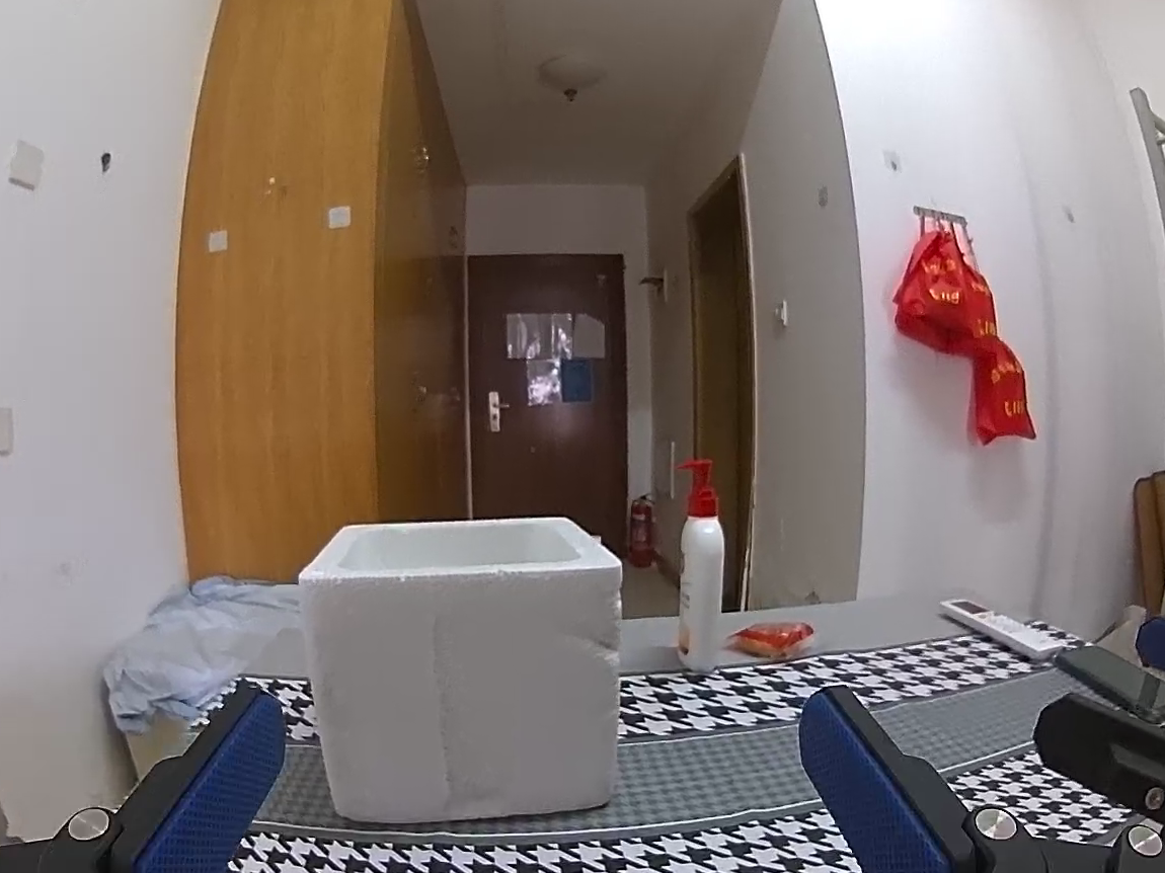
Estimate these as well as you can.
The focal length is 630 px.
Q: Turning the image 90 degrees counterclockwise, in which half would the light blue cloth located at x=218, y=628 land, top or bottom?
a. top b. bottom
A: b
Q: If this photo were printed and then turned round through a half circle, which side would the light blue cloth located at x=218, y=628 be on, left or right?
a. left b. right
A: b
